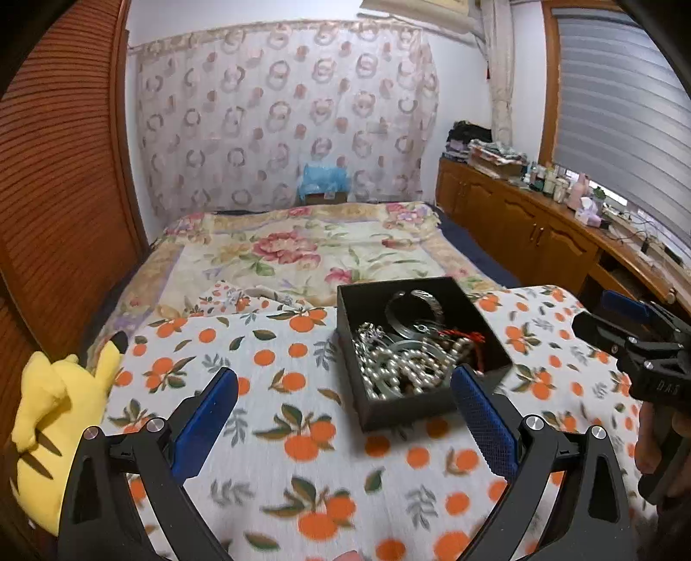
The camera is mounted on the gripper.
Please tell me the depth of point (362, 450) as seen from the camera. -> 18.4 cm.
Tell me the distance between point (396, 246) and point (390, 477). -> 96.8 cm.
What is the direct line distance between point (442, 221) and point (566, 289)? -> 77.0 cm.
Give me the range from the camera to point (396, 246). -> 105.7 cm.
So how far is point (384, 520) from point (362, 450)? -> 6.2 cm.
Estimate how far from the lens point (566, 289) is. -> 101.0 cm.
nearer the camera? point (442, 221) or point (244, 133) -> Point (442, 221).
